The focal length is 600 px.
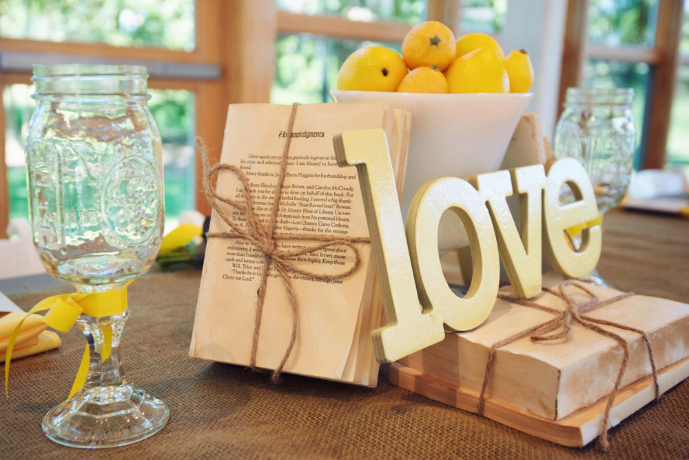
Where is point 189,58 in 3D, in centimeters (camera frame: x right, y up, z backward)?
(-55, 61, -212)

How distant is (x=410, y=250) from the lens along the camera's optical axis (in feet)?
1.91

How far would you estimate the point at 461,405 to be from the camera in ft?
1.98

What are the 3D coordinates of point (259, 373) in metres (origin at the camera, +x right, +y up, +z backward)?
(-0.09, -0.16, -0.66)

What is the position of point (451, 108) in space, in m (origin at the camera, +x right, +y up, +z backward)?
(0.13, 0.15, -0.72)

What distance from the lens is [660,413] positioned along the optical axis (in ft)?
2.02

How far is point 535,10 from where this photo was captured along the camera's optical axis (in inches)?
105

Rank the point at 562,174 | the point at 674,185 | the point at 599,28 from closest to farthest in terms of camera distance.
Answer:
the point at 562,174
the point at 674,185
the point at 599,28

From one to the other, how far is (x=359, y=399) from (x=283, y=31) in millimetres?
1928

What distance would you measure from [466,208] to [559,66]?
2.71 meters

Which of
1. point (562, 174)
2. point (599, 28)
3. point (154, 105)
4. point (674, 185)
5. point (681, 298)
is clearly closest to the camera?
point (562, 174)

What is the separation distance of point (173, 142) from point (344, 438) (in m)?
1.85

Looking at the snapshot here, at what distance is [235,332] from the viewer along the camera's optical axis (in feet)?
2.14

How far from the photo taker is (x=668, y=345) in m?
0.69

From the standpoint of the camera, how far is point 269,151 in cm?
69

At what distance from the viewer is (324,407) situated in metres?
0.59

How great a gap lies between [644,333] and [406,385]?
260 mm

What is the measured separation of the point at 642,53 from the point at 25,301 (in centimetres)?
373

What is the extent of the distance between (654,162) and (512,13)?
184cm

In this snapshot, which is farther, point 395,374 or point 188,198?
point 188,198

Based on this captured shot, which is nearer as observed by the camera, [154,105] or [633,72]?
[154,105]

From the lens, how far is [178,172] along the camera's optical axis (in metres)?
2.25
